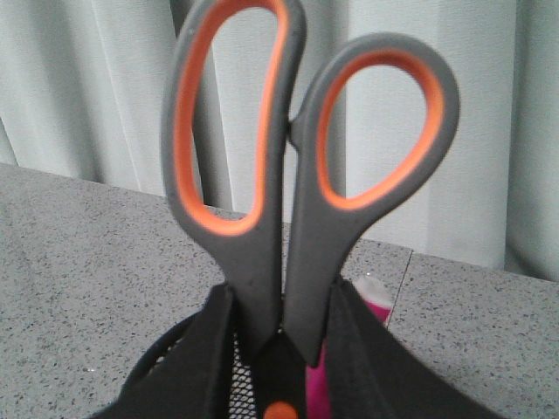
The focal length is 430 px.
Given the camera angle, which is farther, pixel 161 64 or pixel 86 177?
pixel 86 177

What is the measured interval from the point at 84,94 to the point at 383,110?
349 mm

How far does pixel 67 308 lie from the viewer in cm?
30.5

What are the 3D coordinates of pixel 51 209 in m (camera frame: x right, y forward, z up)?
(-0.235, 0.438, -0.009)

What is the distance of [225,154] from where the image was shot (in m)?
0.43

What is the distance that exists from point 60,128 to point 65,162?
0.04 meters

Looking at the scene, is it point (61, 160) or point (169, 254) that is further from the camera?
point (61, 160)

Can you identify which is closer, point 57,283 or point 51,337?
point 51,337

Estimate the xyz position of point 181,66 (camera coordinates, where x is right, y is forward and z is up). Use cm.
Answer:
(-2.2, 9.3, 2.9)

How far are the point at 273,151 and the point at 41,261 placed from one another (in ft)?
1.09

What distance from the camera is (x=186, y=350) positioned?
8.1 centimetres

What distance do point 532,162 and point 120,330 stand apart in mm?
323

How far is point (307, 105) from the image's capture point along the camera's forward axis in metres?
0.10

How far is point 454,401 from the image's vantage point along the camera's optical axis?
6.3cm

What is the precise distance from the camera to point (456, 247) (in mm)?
351

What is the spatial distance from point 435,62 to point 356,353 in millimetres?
63

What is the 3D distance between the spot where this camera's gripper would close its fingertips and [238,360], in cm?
1.7

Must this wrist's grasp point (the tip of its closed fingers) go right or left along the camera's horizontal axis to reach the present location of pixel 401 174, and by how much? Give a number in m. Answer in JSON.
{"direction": "right", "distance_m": 0.026}

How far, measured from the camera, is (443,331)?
28.2cm

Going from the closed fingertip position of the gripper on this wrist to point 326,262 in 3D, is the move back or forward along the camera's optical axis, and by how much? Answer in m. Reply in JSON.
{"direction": "back", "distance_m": 0.017}

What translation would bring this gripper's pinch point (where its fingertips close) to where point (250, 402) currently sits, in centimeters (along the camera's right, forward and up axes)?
(-1.1, 1.7, -3.1)

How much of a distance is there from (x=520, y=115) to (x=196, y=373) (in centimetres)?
32.6

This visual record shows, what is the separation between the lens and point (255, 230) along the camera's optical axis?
0.324 ft

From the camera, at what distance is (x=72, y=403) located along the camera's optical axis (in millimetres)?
235

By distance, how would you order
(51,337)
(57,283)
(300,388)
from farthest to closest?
(57,283) → (51,337) → (300,388)

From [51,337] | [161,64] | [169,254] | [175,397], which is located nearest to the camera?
[175,397]

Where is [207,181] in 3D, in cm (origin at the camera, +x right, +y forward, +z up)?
(-8.0, 45.6, 2.1)
